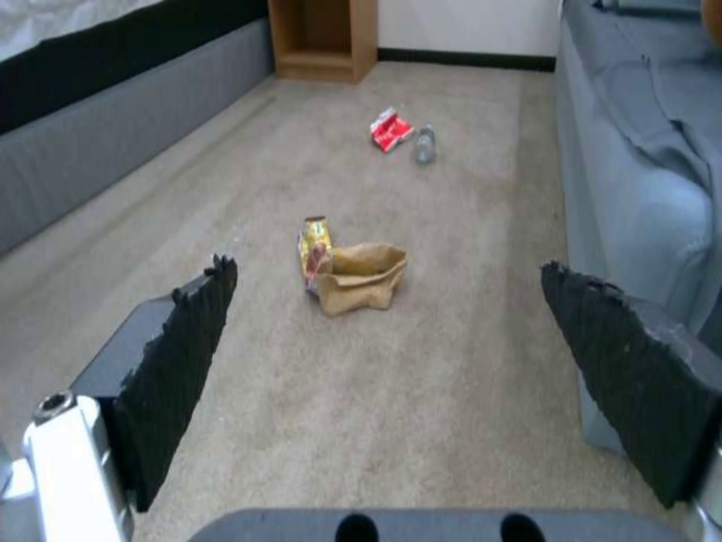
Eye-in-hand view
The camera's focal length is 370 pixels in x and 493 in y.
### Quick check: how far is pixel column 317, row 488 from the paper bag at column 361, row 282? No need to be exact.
Estimated: 29 cm.

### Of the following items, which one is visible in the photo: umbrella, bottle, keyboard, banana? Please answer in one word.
Bottle

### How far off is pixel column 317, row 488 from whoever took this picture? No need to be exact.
Roughly 49 cm from the viewpoint.

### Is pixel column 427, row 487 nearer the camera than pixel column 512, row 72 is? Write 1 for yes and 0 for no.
1

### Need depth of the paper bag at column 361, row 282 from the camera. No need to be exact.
About 69 cm.

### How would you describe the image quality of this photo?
The scene is adequately lit, but the image is somewhat soft and lacks fine detail.

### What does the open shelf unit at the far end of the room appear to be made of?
It appears to be made of wood or a wood-like material.

